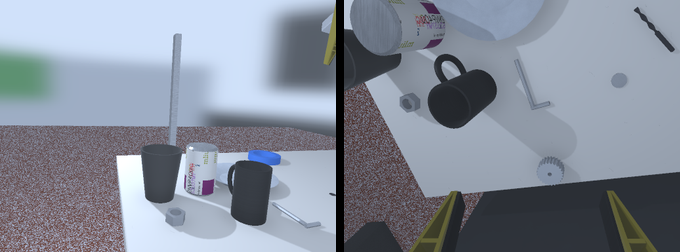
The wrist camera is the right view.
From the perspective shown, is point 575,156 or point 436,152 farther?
point 436,152

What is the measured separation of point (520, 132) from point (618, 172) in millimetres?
189

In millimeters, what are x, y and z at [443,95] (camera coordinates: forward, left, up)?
(370, 105, 47)

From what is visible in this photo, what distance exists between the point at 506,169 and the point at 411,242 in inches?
63.34

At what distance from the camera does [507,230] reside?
2.062 feet

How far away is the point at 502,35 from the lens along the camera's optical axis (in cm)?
35.5

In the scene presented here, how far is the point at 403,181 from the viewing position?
1493 mm

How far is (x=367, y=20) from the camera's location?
308mm

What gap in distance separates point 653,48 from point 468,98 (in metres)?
0.266

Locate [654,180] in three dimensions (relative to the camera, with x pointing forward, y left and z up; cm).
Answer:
(61.5, -38.3, -14.8)

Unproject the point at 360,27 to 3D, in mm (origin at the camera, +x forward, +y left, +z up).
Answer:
(314, 191, 126)

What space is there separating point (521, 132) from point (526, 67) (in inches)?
4.63

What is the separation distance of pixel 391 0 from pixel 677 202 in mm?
667

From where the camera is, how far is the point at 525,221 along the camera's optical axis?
2.090 ft

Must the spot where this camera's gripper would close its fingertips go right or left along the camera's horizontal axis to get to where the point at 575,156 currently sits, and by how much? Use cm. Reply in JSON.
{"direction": "right", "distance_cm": 10.5}

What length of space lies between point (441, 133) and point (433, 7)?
0.755 ft

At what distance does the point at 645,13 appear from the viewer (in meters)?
0.307

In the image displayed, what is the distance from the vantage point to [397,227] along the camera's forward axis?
67.01 inches

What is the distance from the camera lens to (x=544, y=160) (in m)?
0.429

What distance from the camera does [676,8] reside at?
295 millimetres

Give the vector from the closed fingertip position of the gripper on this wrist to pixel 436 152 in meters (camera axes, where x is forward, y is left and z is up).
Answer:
(0.393, 0.168, -0.019)
